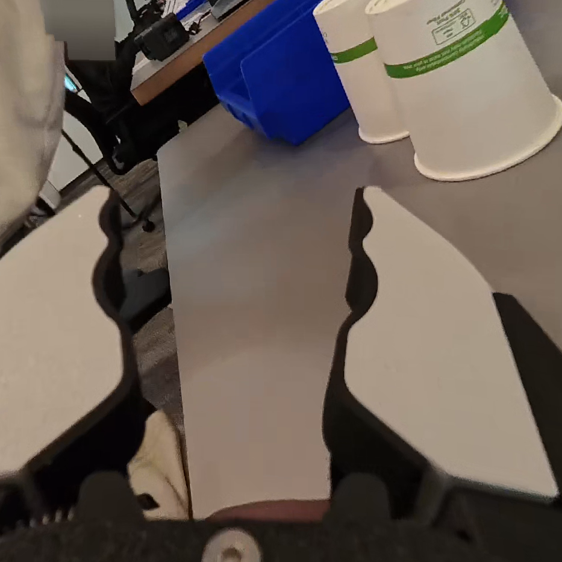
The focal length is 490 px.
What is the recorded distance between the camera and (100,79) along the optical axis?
2.105m

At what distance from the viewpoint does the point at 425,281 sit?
9.6 cm

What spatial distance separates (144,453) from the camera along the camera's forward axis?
41.1cm

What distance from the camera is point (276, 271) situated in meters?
0.339

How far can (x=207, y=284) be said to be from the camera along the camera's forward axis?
1.240 ft

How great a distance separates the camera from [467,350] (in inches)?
3.27

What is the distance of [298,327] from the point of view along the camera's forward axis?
28.5 cm

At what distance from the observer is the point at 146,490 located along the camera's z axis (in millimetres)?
370
